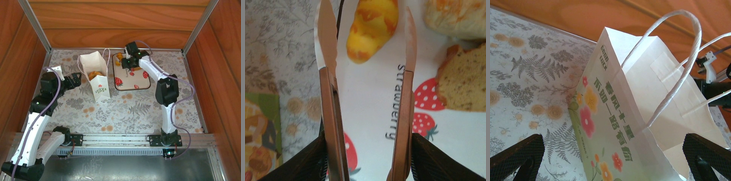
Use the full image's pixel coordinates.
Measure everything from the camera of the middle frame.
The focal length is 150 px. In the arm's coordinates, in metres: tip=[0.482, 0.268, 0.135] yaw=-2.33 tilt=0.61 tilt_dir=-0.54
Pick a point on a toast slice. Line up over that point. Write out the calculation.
Toast slice: pixel (465, 79)
Going straight down, the gripper lands at: (381, 123)
Offset right in the picture ≈ 0.105 m
Offset up in the picture ≈ 0.055 m
Picture right, in the arm's axes = (cos(yaw), sin(yaw)) = (cos(-2.33), sin(-2.33)) = (-0.688, -0.725)
Picture up, in the arm's axes = (-sin(yaw), cos(yaw)) = (0.725, -0.688)
Move = offset right × picture right + offset up × picture up = 0.105 × (-0.688, -0.725) + 0.055 × (0.725, -0.688) = (-0.032, -0.114) m
New position = tip + move = (0.482, 0.268) + (-0.032, -0.114) = (0.450, 0.154) m
Distance to move = √((-0.032)² + (-0.114)²) = 0.118 m
Lined up before moving (within 0.02 m)? 0.118 ≥ 0.02, so no
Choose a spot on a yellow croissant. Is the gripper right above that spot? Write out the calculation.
Yellow croissant: pixel (373, 26)
Going straight down, the gripper lands at: (381, 123)
Offset right in the picture ≈ -0.004 m
Offset up in the picture ≈ 0.125 m
Picture right, in the arm's axes = (cos(yaw), sin(yaw)) = (cos(-2.33), sin(-2.33)) = (-0.688, -0.725)
Picture up, in the arm's axes = (-sin(yaw), cos(yaw)) = (0.725, -0.688)
Move = offset right × picture right + offset up × picture up = -0.004 × (-0.688, -0.725) + 0.125 × (0.725, -0.688) = (0.093, -0.083) m
New position = tip + move = (0.482, 0.268) + (0.093, -0.083) = (0.575, 0.185) m
Distance to move = √(0.093² + (-0.083)²) = 0.125 m
Lined up (within 0.02 m)? 0.125 ≥ 0.02, so no
